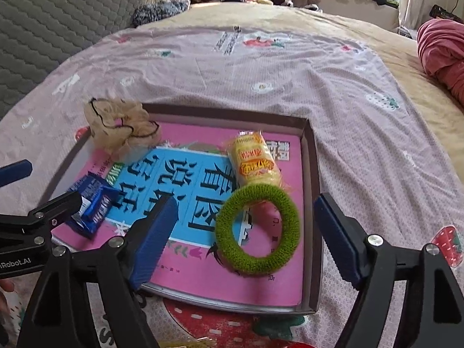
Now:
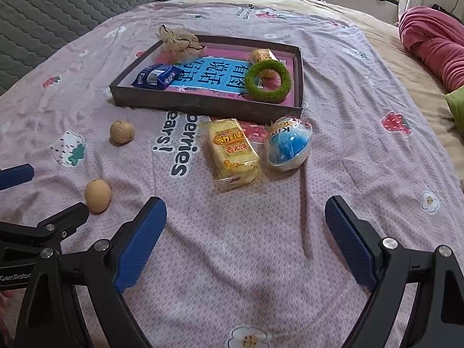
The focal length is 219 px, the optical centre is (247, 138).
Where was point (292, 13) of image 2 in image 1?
[290, 35]
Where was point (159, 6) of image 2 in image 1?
[126, 37]
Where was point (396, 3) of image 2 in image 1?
[395, 6]
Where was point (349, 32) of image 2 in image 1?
[365, 59]
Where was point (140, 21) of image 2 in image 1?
[97, 63]
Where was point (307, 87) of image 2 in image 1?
hidden
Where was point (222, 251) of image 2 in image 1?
out of view
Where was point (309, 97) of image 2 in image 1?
hidden
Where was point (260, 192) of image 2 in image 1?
out of view
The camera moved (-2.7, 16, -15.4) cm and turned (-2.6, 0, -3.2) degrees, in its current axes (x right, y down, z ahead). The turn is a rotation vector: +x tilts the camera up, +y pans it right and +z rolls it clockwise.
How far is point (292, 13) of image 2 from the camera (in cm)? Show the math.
In image 1: (290, 35)
Lens distortion: too large to triangulate
Estimated depth ≈ 75.8 cm
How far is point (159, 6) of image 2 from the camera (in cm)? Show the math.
In image 1: (126, 37)
Lens distortion: too large to triangulate
Estimated depth ≈ 74.5 cm
